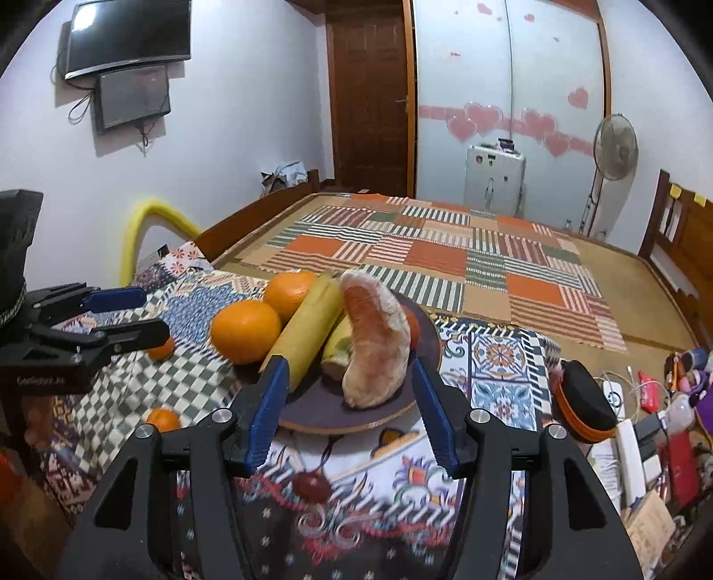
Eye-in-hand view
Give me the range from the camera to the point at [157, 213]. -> Somewhere near 109.8cm.
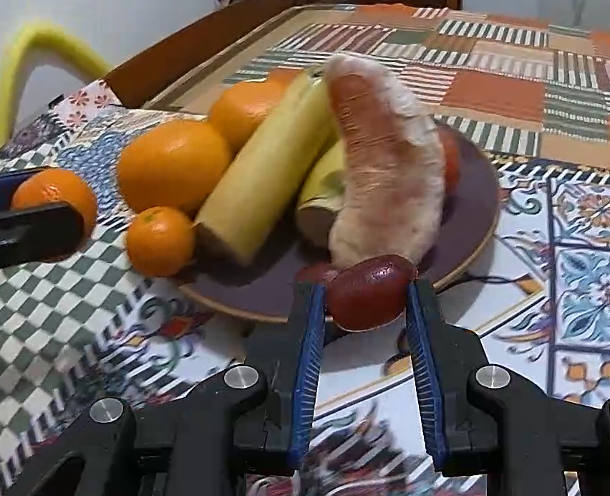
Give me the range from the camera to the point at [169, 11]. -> Somewhere near 156.8cm.
